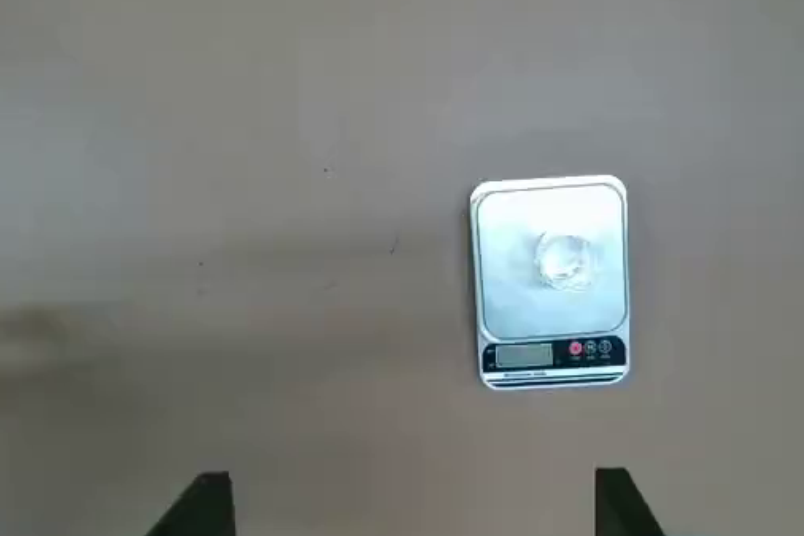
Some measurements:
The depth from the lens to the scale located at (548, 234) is 22 inches.
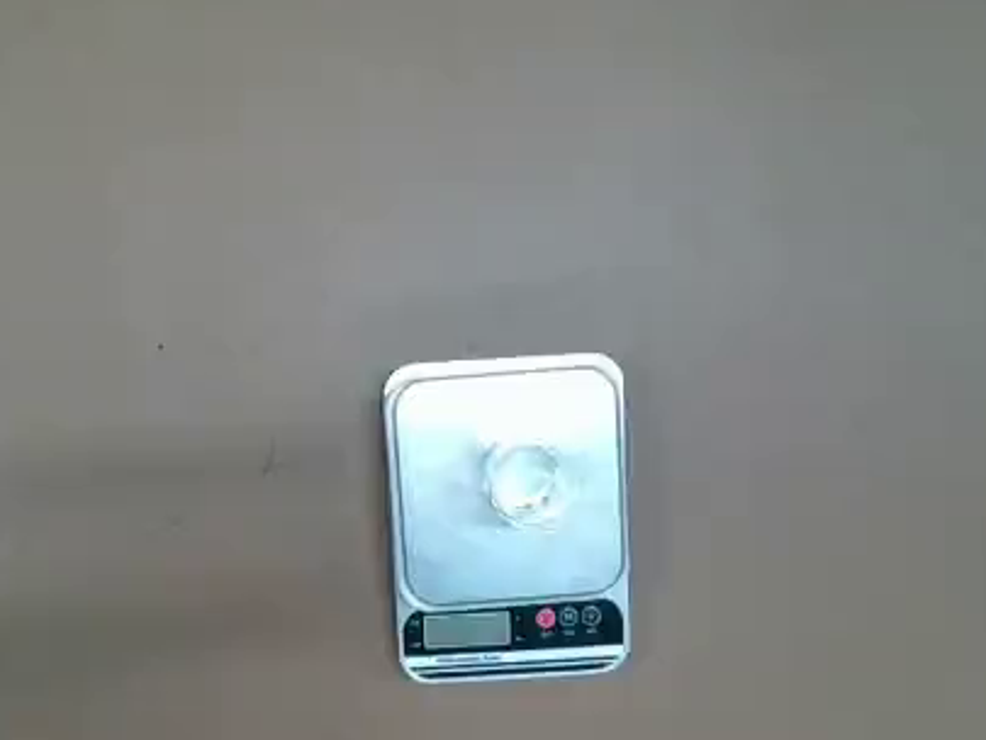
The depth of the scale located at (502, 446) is 22 inches.
